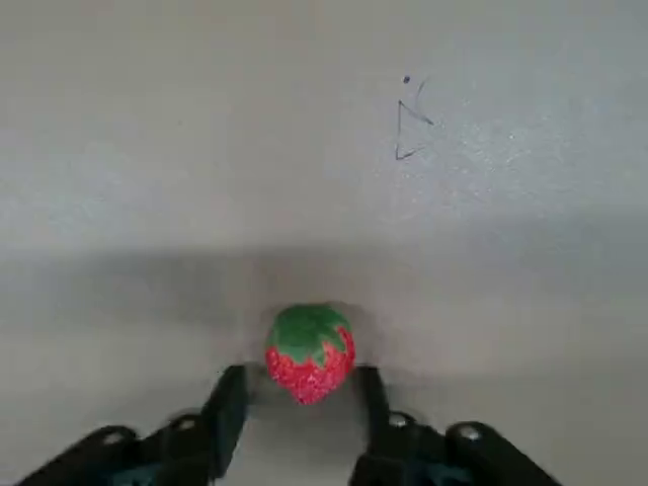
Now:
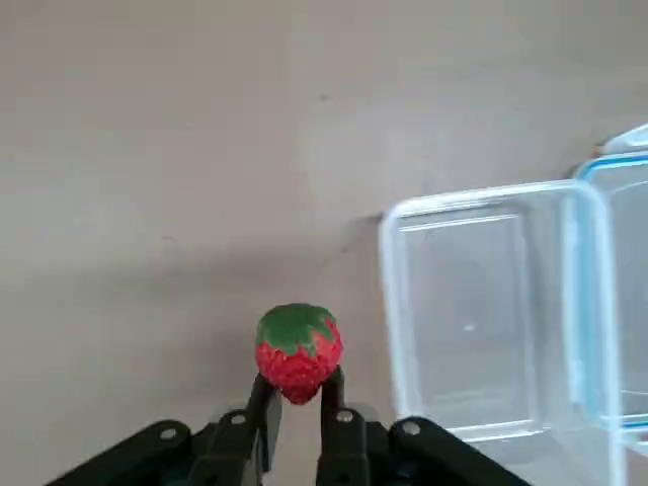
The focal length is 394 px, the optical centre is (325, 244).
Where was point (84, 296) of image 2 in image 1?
[231, 190]
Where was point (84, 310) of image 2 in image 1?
[227, 218]
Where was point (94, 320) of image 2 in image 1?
[244, 240]
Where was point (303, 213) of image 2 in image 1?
out of view
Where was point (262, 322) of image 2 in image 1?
moved
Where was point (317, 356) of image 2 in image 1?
moved
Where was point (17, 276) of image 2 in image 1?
[105, 142]
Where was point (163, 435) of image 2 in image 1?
on the gripper
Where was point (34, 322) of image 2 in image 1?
[127, 235]
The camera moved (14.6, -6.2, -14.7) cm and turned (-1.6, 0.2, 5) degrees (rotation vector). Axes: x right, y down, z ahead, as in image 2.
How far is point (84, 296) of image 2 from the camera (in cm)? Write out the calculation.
Same point in image 1: (231, 190)
Lens distortion: small
Corrected for the turn = (231, 190) rotated by (1.6, -0.2, -5) degrees = (224, 187)
Shift in x = 224 − 84 = 140 px
Pixels from centre = 224 − 325 = -101 px
Depth = (focal length × move right − pixels from centre × move ahead) ÷ shift = (394 × 14.6 − (-101) × (-14.7)) ÷ 140 = (5752.4 − 1484.7) ÷ 140 = 4267.7 ÷ 140 = 30.5 cm
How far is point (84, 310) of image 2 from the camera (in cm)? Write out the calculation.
Same point in image 1: (227, 218)
Lens distortion: small
Corrected for the turn = (227, 218) rotated by (1.6, -0.2, -5) degrees = (223, 216)
Shift in x = 223 − 84 = 139 px
Pixels from centre = 223 − 325 = -102 px
Depth = (focal length × move right − pixels from centre × move ahead) ÷ shift = (394 × 14.6 − (-102) × (-14.7)) ÷ 139 = (5752.4 − 1499.4) ÷ 139 = 4253 ÷ 139 = 30.6 cm
